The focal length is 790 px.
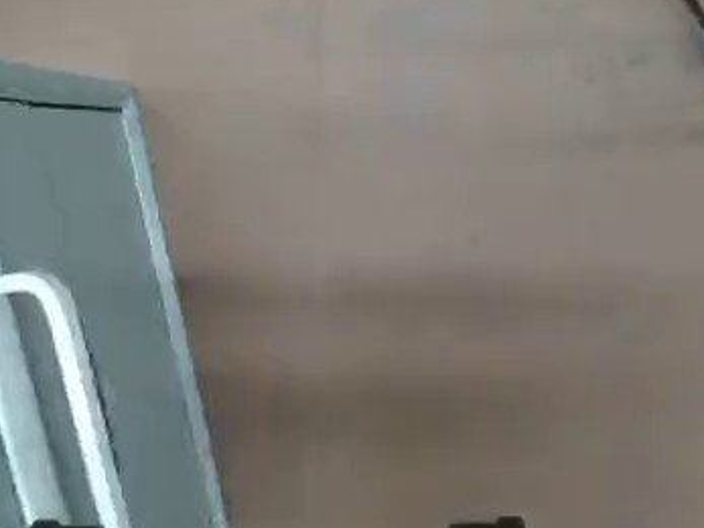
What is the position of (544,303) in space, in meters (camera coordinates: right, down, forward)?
(0.136, 0.028, 0.560)

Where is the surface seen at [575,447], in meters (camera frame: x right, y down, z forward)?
(0.164, 0.135, 0.576)

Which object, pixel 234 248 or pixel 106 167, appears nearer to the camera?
pixel 106 167

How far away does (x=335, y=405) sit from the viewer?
1.894 ft

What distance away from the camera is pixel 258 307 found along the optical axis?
0.567 metres

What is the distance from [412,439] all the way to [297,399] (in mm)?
91

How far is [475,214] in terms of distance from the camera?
0.552 m

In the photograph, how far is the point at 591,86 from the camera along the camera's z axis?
53.5 cm

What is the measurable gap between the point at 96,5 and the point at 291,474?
36.3cm

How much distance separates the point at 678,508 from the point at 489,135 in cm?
31.0

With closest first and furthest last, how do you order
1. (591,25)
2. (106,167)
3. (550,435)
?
(106,167) < (591,25) < (550,435)

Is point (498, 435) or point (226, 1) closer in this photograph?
point (226, 1)

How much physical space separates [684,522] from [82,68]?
21.55 inches

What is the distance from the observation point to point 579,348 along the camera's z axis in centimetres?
56.4

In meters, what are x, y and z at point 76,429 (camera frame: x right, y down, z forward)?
(-0.123, 0.074, 0.345)

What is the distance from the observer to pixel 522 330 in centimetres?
56.4

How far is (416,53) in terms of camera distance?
536 mm

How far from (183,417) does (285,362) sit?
0.270 feet

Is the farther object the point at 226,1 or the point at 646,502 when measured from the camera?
the point at 646,502

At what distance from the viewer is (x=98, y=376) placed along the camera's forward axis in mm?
416

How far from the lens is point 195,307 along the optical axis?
0.569 m

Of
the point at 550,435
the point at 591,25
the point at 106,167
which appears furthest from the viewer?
the point at 550,435

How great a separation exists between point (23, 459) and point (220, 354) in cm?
26.8
